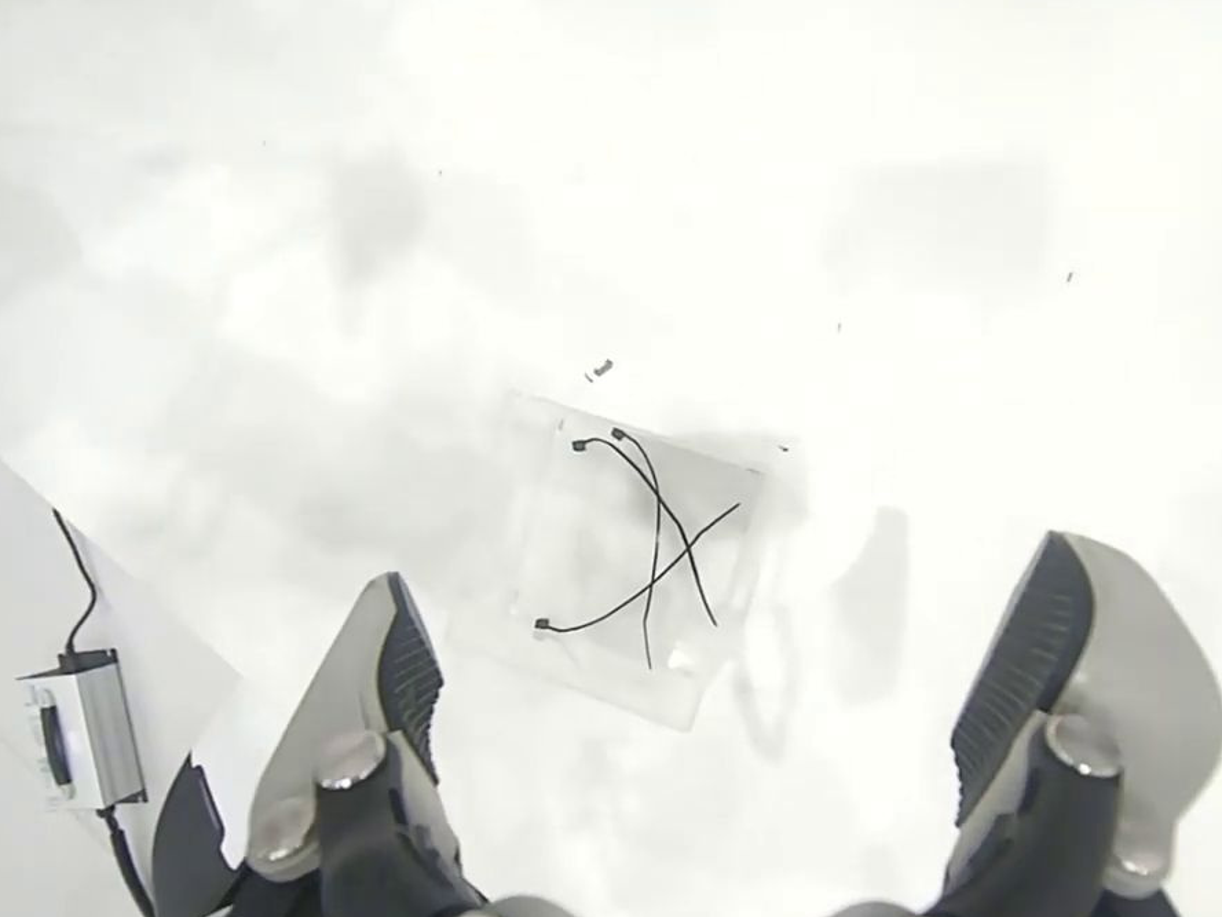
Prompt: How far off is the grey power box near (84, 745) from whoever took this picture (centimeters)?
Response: 106

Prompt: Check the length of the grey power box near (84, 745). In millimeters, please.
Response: 271

